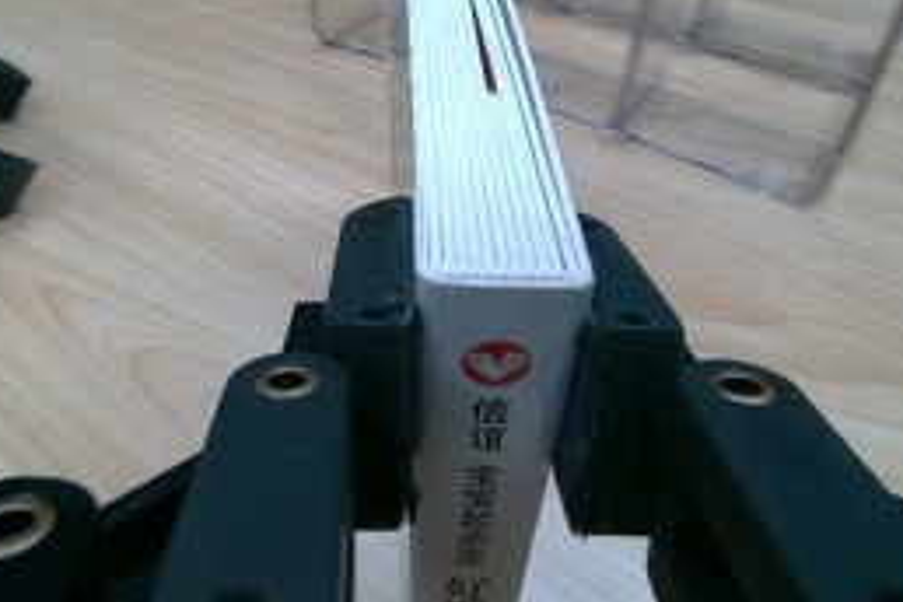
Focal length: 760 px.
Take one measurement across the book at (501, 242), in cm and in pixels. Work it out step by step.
Actual size: about 1.7 cm
Opposite edges: (414, 245), (582, 241)
Apparent size = sqrt((582 - 414)^2 + (245 - 241)^2) = 168 px
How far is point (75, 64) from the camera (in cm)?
37.1
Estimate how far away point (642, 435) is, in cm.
7.8
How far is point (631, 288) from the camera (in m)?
0.081
